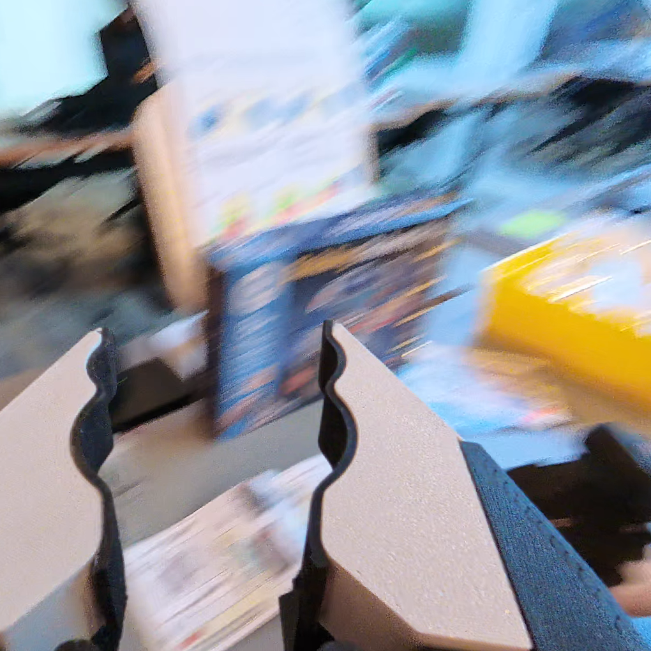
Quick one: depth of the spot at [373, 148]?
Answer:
Roughly 2611 millimeters from the viewpoint.
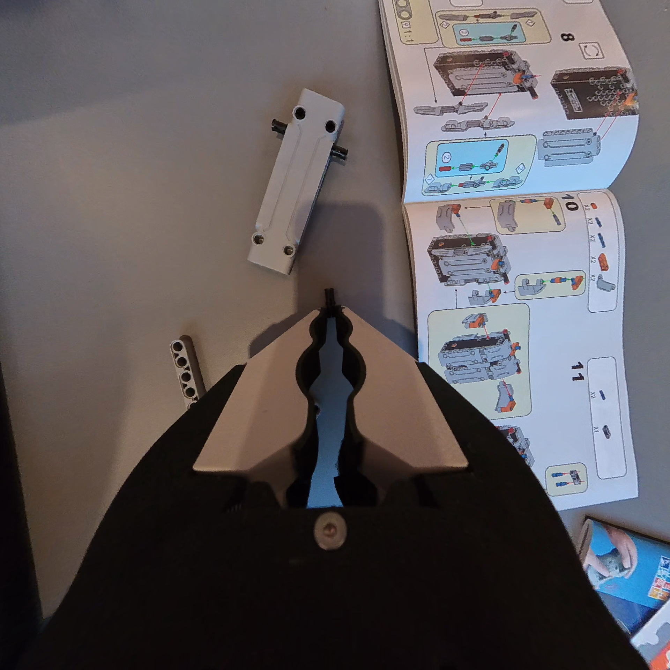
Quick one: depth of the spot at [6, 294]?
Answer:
Roughly 143 millimeters from the viewpoint.
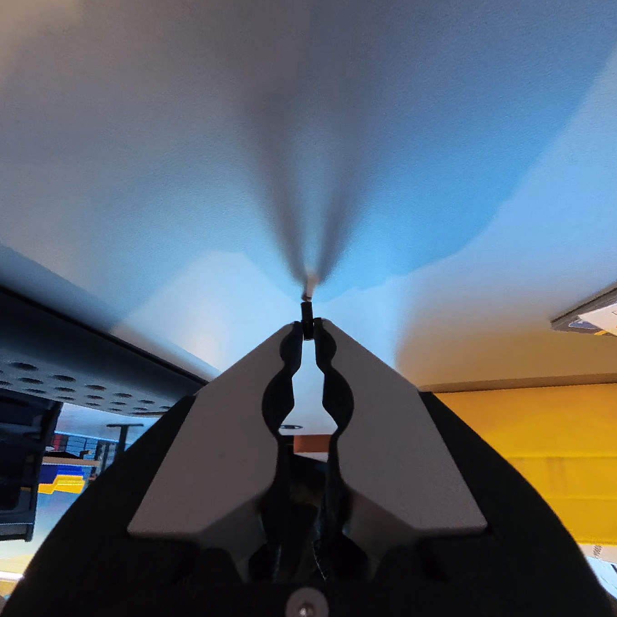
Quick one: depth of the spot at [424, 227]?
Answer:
Roughly 114 millimeters from the viewpoint.
